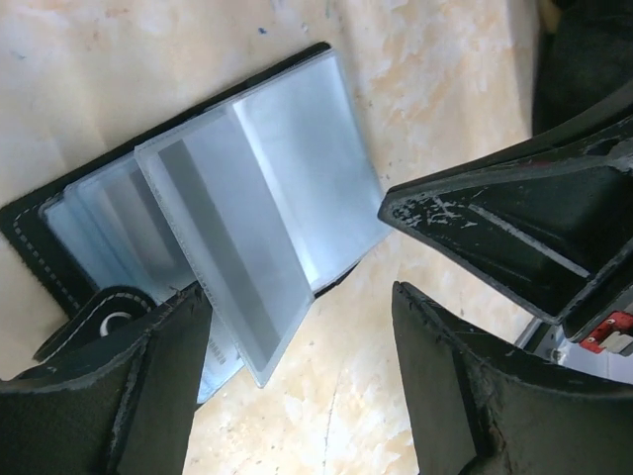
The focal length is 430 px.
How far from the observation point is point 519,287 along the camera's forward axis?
6.61 inches

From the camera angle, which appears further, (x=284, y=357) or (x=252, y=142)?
(x=284, y=357)

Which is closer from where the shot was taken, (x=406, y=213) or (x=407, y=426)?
(x=406, y=213)

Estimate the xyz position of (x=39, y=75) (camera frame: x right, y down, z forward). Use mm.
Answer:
(-86, -50, 127)

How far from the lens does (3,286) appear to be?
0.414ft

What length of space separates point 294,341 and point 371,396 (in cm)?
8.0

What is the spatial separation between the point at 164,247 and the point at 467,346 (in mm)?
112

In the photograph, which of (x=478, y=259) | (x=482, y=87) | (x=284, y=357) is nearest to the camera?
(x=478, y=259)

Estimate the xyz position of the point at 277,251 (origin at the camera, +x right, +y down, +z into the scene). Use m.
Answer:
(-0.016, 0.006, 0.174)

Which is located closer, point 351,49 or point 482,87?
point 351,49

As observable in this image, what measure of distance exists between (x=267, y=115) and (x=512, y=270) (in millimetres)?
117

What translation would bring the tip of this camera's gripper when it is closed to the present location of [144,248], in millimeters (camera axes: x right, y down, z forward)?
(-57, -15, 3)

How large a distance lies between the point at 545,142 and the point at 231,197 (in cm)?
11.5

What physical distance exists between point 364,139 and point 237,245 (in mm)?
113

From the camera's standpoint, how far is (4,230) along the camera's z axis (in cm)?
12.5

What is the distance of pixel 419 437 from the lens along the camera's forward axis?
0.117 metres

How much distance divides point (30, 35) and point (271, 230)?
0.333 ft

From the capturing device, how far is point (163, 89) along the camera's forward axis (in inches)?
6.11

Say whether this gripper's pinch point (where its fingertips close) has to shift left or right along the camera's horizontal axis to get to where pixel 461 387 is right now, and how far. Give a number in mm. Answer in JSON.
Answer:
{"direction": "right", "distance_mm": 34}

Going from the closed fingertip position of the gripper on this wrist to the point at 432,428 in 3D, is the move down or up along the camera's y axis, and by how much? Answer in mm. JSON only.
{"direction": "down", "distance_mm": 27}

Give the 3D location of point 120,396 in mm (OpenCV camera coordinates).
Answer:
(-35, 28, 74)

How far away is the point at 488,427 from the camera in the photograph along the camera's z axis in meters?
0.075

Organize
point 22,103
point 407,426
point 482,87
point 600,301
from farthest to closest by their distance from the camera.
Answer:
1. point 482,87
2. point 407,426
3. point 600,301
4. point 22,103

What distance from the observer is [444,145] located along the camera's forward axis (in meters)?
0.291

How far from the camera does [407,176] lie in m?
0.265

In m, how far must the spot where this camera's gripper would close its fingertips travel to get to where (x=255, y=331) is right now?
0.023

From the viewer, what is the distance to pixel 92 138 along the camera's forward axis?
14.0 cm
